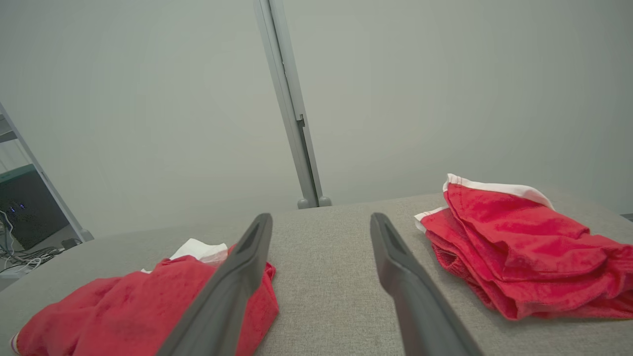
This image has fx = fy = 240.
Could you estimate how far point (323,110) is from the camera? A rough figure will do.
=> About 66 cm
Distance of point (592,203) from the lens? A rough figure will do.
=> About 32 cm
How far is point (138,119) from me, looking through this camera? A rough figure will do.
=> About 74 cm
